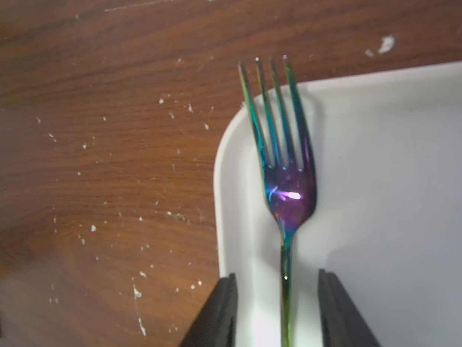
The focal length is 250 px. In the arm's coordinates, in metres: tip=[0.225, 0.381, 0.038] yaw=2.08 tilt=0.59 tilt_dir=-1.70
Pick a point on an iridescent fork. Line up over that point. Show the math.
Iridescent fork: at (287, 188)
Going straight down, the gripper lands at: (276, 273)
Offset right in the picture ≈ 0.006 m
Offset up in the picture ≈ 0.036 m
Picture right, in the arm's axes = (cos(yaw), sin(yaw)) = (cos(2.08), sin(2.08)) = (-0.487, 0.873)
Picture up, in the arm's axes = (-sin(yaw), cos(yaw)) = (-0.873, -0.487)
Move = offset right × picture right + offset up × picture up = 0.006 × (-0.487, 0.873) + 0.036 × (-0.873, -0.487) = (-0.034, -0.012) m
New position = tip + move = (0.225, 0.381) + (-0.034, -0.012) = (0.191, 0.369) m
Length of the move = √((-0.034)² + (-0.012)²) = 0.036 m
Lined up already (within 0.02 m)? 0.036 ≥ 0.02, so no
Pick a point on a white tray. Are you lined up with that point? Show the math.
White tray: at (442, 193)
Going straight down, the gripper lands at: (276, 273)
Offset right in the picture ≈ 0.055 m
Offset up in the picture ≈ 0.039 m
Picture right, in the arm's axes = (cos(yaw), sin(yaw)) = (cos(2.08), sin(2.08)) = (-0.487, 0.873)
Picture up, in the arm's axes = (-sin(yaw), cos(yaw)) = (-0.873, -0.487)
Move = offset right × picture right + offset up × picture up = 0.055 × (-0.487, 0.873) + 0.039 × (-0.873, -0.487) = (-0.061, 0.029) m
New position = tip + move = (0.225, 0.381) + (-0.061, 0.029) = (0.164, 0.410) m
Length of the move = √((-0.061)² + 0.029²) = 0.068 m
Lined up (within 0.02 m)? 0.068 ≥ 0.02, so no
